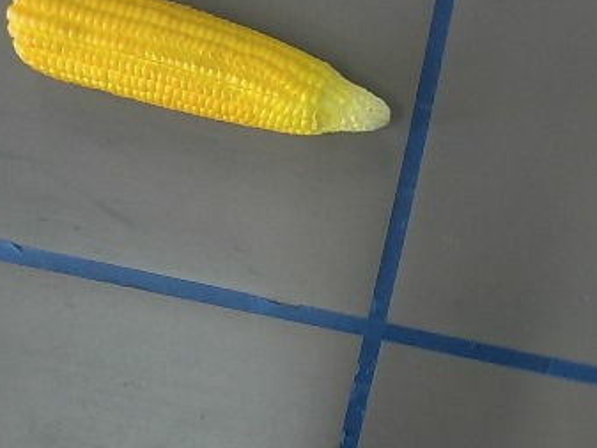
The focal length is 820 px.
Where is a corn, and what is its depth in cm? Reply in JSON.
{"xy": [85, 32], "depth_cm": 37.8}
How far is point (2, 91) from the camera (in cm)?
42.1
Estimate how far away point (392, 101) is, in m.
0.436
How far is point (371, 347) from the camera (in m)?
0.440
